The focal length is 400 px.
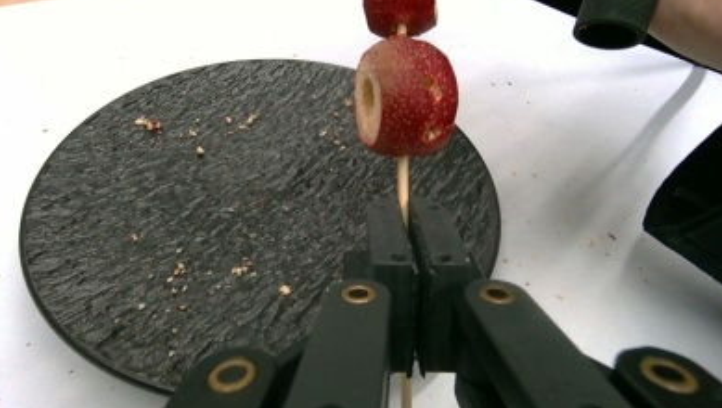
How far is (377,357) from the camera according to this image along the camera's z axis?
0.057 meters

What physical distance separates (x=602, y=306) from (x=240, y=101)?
0.221m

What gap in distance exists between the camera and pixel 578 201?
23.4cm

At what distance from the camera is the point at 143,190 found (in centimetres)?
18.7

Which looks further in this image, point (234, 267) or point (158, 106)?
point (158, 106)

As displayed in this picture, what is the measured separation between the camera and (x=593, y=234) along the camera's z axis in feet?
0.714

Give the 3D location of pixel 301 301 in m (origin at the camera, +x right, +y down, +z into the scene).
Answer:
(-0.024, 0.039, 0.159)

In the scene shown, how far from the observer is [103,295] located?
0.144 meters

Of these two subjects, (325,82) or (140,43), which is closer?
(325,82)

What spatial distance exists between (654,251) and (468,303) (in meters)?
0.200

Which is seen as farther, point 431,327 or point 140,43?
point 140,43

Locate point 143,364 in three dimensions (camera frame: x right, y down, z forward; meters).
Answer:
(-0.069, 0.051, 0.127)

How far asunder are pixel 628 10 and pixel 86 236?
21.7 centimetres

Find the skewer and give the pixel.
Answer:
(403,186)

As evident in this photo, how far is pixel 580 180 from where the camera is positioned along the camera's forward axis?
0.247m

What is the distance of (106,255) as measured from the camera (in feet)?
0.520

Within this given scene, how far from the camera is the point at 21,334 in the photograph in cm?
15.0

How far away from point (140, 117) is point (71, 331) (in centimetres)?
12.2
